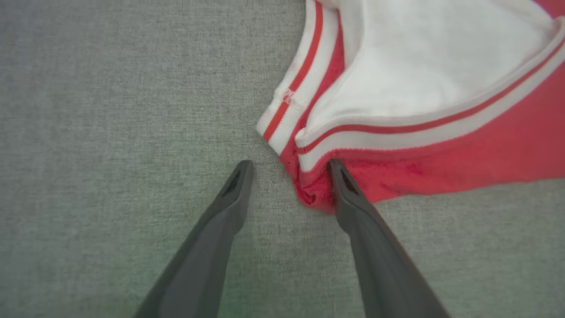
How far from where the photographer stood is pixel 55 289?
0.079 metres

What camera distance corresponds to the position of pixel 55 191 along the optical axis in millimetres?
85

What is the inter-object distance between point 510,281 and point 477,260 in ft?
0.067

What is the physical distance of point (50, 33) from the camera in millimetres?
97

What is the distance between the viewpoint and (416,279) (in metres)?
0.054

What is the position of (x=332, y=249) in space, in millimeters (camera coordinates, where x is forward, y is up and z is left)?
(90, -41, -21)

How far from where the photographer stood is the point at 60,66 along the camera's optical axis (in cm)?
9.4

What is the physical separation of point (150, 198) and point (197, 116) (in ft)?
0.128

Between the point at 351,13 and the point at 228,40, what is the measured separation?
61 millimetres

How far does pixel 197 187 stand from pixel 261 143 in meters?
0.032

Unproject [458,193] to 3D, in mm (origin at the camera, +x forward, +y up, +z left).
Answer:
(99, -20, -83)

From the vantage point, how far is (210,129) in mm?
94

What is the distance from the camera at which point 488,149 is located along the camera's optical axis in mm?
101

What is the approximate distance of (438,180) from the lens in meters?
0.099

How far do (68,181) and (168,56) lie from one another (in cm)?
6.9

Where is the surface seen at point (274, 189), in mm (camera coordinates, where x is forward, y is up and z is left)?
(91, -16, 3)

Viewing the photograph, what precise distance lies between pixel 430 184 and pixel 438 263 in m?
0.035

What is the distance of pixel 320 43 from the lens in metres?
0.105
